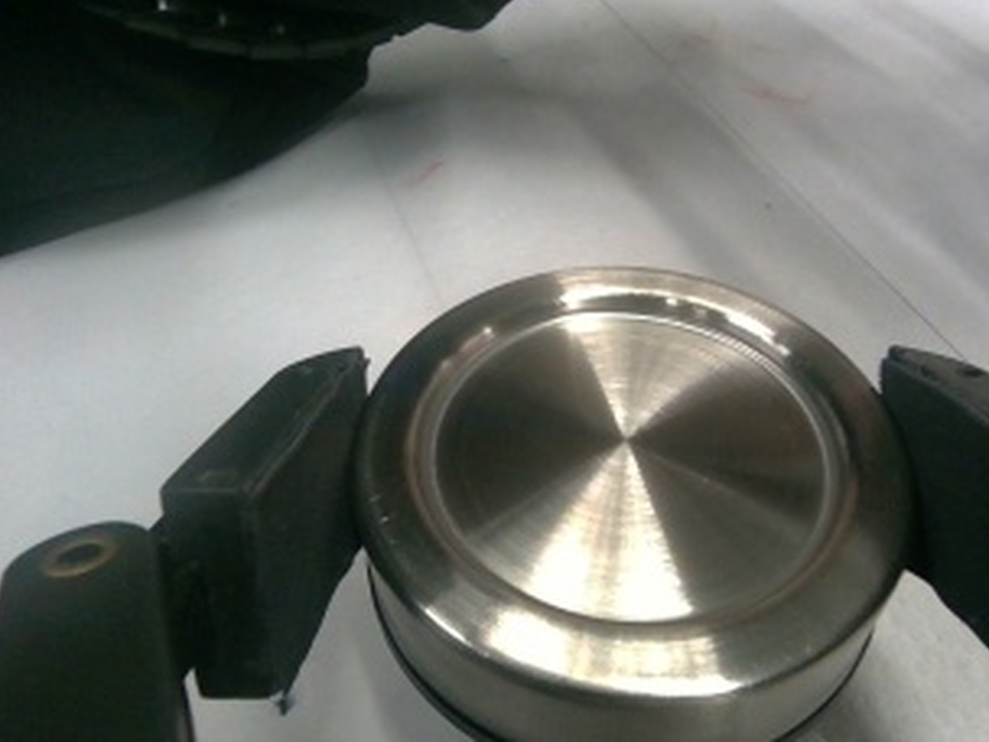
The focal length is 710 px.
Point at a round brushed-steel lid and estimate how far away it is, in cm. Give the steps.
Pixel: (632, 496)
Opposite edges: (359, 504), (906, 504)
Size in pixels = 906 − 359 = 547 px
Physical size ≈ 6.1 cm
Depth = focal length × physical size ÷ size in pixels = 710 × 6.1 ÷ 547 = 7.9 cm
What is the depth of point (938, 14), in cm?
21.8
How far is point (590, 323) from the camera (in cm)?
9.7
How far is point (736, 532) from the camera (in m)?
0.08
